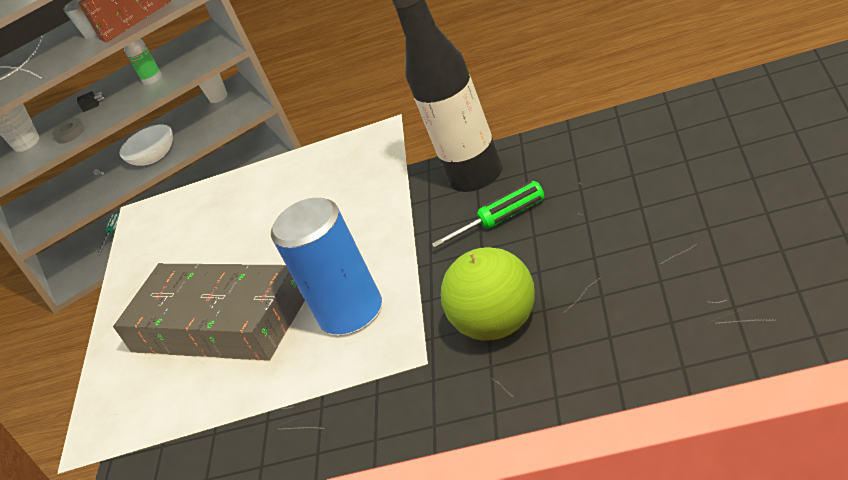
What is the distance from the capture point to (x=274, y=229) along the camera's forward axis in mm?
1014

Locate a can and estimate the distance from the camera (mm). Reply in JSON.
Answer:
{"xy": [326, 265], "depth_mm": 1007}

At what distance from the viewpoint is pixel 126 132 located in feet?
10.63

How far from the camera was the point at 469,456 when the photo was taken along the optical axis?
1.524 ft

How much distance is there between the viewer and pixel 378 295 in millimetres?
1069

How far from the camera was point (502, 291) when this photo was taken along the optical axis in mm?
945

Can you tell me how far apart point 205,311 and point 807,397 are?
756 millimetres

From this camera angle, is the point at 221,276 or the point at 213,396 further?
the point at 221,276

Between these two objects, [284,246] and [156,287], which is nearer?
[284,246]

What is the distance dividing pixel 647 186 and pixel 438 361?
27.1 centimetres

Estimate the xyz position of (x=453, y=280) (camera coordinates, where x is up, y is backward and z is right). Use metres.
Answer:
(-0.035, -0.962, 0.025)

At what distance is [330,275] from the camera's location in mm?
1014

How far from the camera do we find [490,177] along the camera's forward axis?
3.823 ft

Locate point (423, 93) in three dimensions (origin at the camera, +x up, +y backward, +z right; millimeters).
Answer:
(143, -1099, 0)

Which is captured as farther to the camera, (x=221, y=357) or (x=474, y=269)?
(x=221, y=357)

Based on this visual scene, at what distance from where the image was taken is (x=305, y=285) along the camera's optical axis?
1.02 meters

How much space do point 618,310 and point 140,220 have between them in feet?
2.08

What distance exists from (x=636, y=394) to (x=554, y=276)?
170mm
